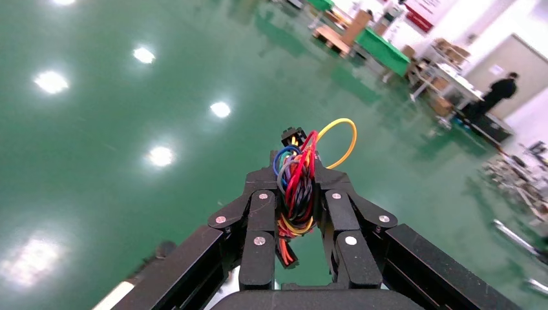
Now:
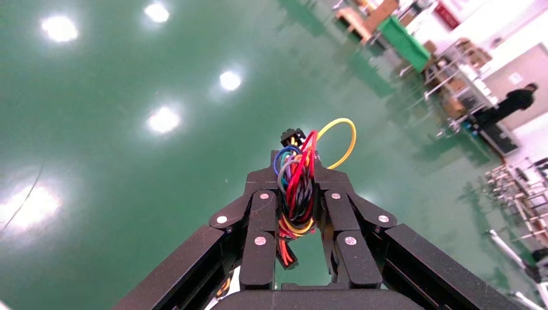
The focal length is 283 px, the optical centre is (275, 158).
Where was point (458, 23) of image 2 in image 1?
[431, 26]
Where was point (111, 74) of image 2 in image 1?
[101, 117]
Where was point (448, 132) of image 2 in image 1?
[440, 130]
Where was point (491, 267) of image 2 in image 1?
[503, 257]
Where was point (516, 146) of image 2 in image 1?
[510, 135]
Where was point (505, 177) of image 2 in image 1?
[504, 167]
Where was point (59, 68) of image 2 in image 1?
[51, 118]
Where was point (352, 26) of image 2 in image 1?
[330, 42]
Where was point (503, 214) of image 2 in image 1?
[507, 203]
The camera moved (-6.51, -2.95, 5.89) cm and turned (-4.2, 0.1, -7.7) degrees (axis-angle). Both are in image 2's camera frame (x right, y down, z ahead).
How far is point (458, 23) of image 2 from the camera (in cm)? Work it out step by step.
Same point in image 1: (431, 26)
Lens distortion: small
Without the rotation = (431, 26) rotated by (4.2, -0.1, 7.7) degrees = (454, 23)
Disparity in x = 454 - 458 = -4 px, too small to triangulate
Depth by eye ≈ 812.4 cm
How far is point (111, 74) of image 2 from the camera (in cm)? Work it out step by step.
Same point in image 1: (101, 117)
Lens distortion: small
Without the rotation = (101, 117) rotated by (4.2, -0.1, 7.7) degrees = (106, 72)
Disparity in x = 106 - 111 = -5 px, too small to triangulate
Depth by eye ≈ 160.0 cm
